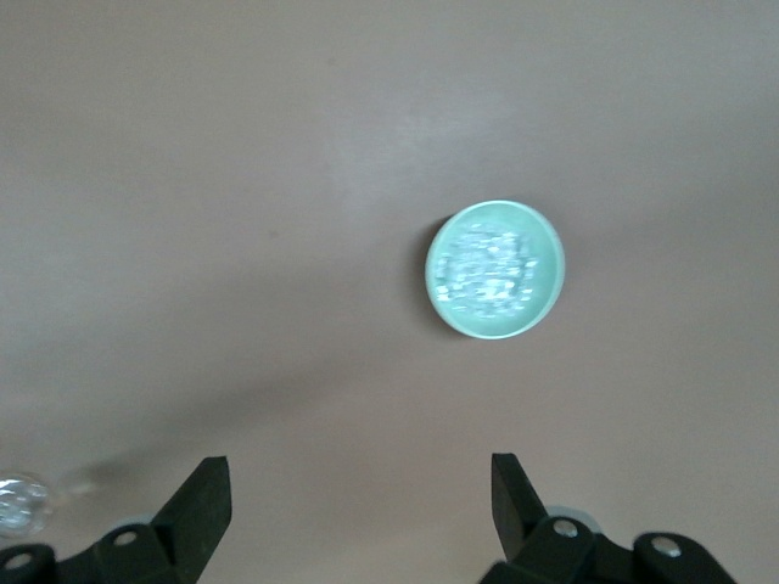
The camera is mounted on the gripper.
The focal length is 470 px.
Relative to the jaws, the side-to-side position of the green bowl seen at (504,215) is 12.6 centimeters right.
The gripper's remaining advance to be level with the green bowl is 32.1 centimeters.
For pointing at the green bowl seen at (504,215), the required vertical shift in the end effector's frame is up.
